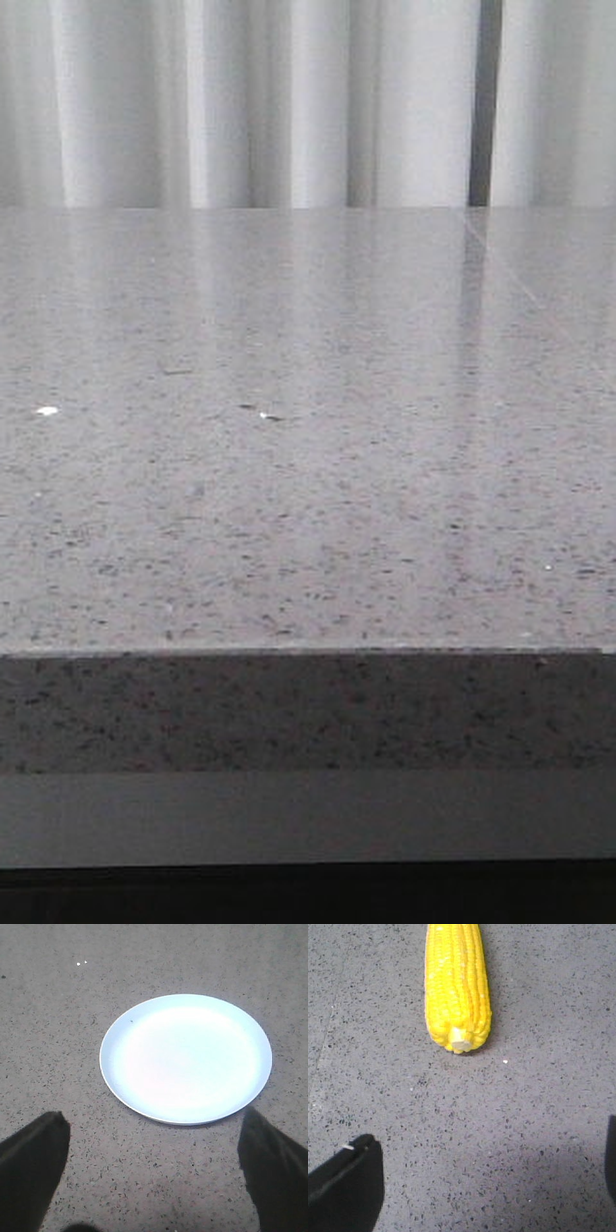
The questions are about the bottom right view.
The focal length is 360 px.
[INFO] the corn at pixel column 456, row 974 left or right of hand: Left.
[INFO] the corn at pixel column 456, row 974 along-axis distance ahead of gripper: 0.175 metres.
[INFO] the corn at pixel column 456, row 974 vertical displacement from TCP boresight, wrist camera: 0.036 metres up.
